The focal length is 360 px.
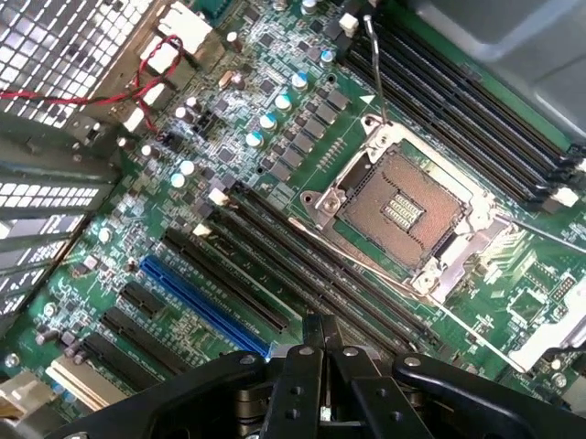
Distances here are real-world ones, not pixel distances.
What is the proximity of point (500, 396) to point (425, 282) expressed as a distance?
123 millimetres

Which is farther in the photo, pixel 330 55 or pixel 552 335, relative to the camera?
pixel 330 55

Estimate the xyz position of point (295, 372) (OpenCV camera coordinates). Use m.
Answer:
(0.001, 0.040, 0.096)

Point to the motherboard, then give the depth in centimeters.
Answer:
(276, 138), 21.0 centimeters

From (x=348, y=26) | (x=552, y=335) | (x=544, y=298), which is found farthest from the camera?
(x=544, y=298)

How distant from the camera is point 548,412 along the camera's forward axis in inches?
3.12

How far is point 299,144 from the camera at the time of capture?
0.203 metres

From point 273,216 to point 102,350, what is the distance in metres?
0.129

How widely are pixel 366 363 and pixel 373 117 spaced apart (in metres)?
0.144

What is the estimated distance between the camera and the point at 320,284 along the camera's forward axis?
0.698 feet

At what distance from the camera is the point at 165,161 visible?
0.214 metres

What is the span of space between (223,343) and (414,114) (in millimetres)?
174

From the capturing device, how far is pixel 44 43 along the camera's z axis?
5.38 inches

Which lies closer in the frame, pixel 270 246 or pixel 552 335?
pixel 552 335

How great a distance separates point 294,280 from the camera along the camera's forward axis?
21.1cm

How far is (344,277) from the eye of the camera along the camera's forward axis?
210mm

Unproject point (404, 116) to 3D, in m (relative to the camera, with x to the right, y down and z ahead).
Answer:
(0.064, -0.062, 0.206)

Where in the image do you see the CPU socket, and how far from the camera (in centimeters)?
(404, 209), 20.8 centimeters

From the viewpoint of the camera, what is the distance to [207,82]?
0.689 ft
